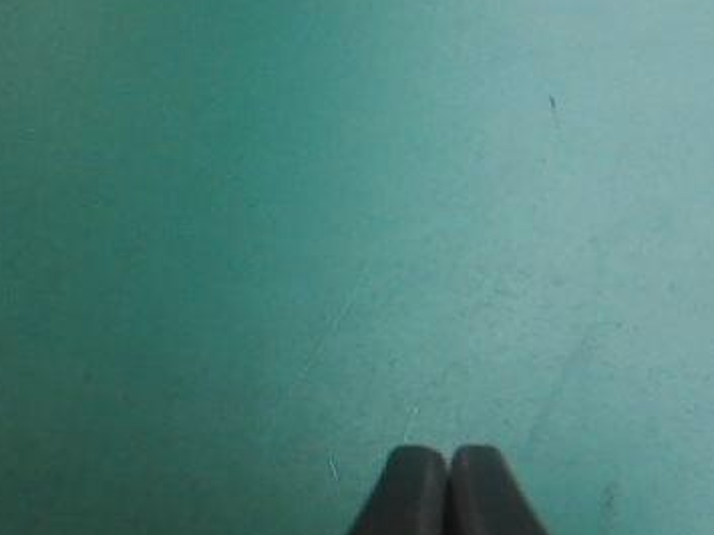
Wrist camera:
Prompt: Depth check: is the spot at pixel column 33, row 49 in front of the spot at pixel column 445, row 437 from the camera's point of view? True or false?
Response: false

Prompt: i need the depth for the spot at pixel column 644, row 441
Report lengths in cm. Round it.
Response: roughly 33 cm

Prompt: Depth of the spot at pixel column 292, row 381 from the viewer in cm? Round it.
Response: roughly 36 cm

